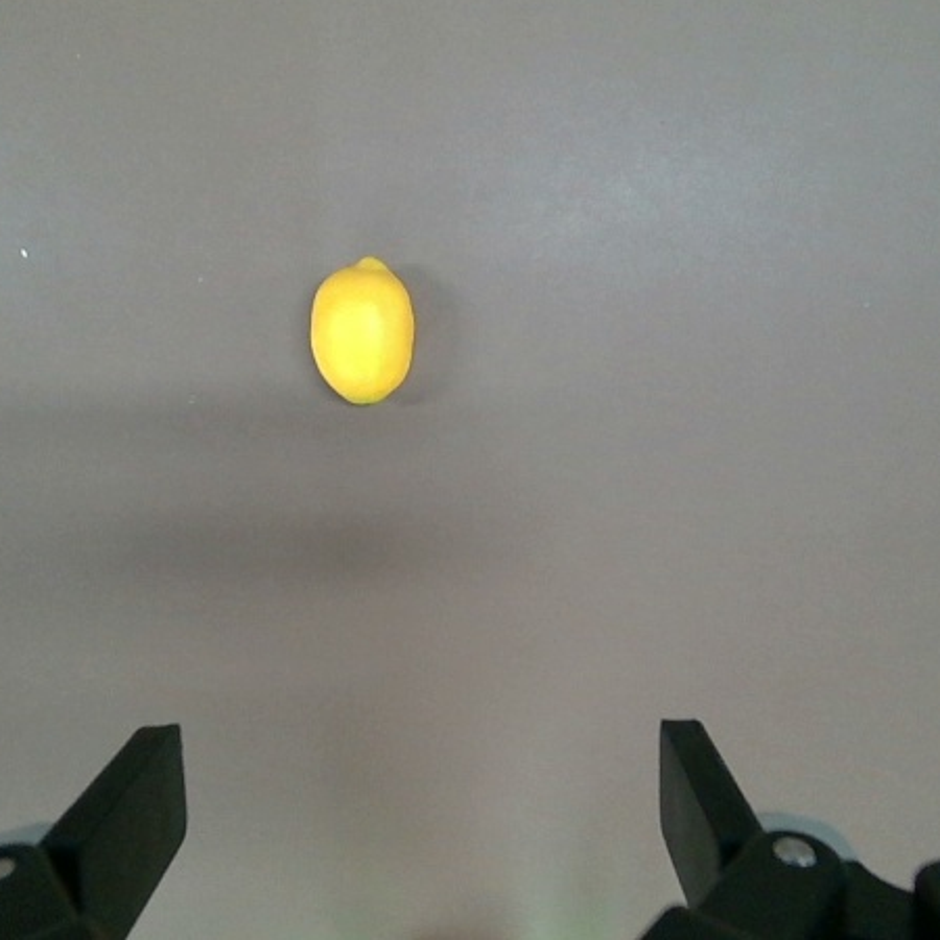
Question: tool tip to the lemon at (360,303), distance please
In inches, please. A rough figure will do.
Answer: The fingertips are 14 inches from the lemon at (360,303).

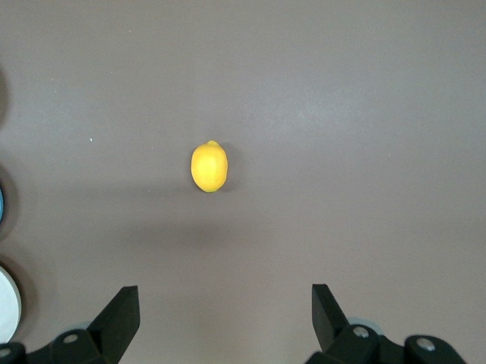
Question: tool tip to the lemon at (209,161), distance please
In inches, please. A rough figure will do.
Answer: The fingertips are 14 inches from the lemon at (209,161).

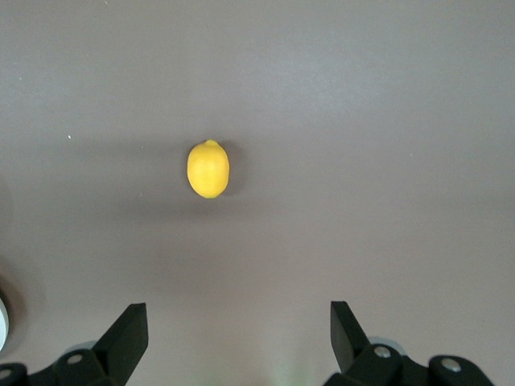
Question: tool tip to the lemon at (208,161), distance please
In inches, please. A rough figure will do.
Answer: The fingertips are 13 inches from the lemon at (208,161).

